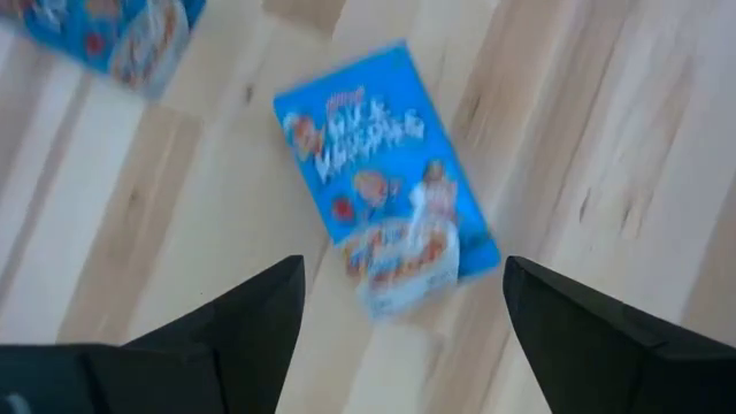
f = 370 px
physical length of the blue cereal box located at <366, 137> (inches): 4.7
the blue cereal box located at <366, 137> depth from viewpoint (inches): 7.3
the blue cereal box located at <366, 137> physical width (inches): 2.9
